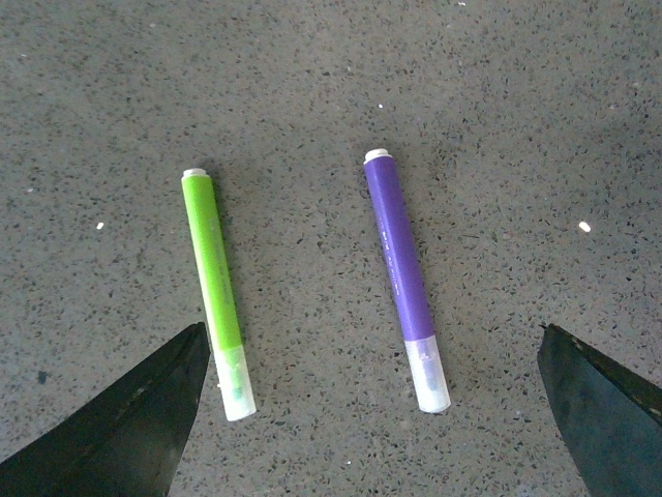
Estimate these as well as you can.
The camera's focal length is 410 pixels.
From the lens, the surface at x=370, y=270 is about 214 mm away.
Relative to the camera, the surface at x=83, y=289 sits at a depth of 230 mm.
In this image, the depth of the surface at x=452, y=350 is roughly 206 mm.
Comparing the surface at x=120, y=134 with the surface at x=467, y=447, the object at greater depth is the surface at x=120, y=134.
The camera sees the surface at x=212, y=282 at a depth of 211 mm.
